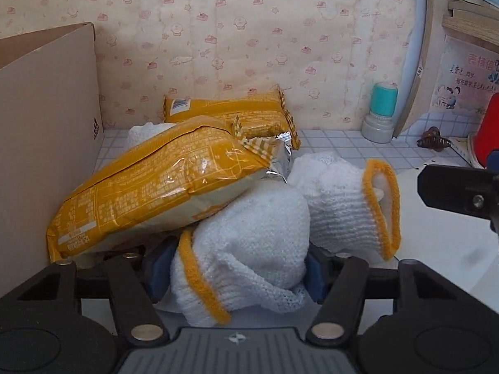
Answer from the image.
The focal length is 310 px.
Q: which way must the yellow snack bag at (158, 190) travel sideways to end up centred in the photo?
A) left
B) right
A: B)
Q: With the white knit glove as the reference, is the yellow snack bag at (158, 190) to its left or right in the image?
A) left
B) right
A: A)
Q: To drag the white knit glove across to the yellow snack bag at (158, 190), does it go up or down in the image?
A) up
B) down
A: A)
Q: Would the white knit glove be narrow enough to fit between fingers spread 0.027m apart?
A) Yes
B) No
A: B)
